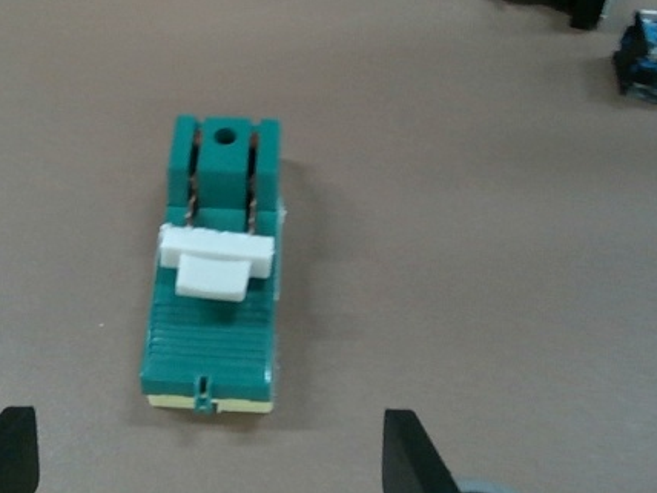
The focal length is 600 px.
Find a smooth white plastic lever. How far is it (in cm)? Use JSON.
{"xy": [212, 260], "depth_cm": 19.5}
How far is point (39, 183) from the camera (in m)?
0.270
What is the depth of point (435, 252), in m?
0.248
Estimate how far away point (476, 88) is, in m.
0.306
